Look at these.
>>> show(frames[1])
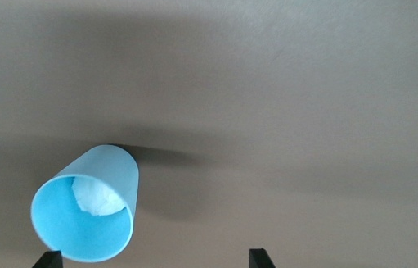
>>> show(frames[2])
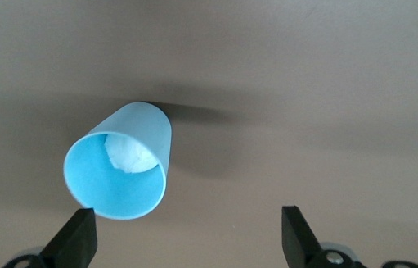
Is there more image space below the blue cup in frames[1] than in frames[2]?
No.
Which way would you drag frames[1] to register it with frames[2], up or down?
Up.
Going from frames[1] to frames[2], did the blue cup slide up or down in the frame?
Up.
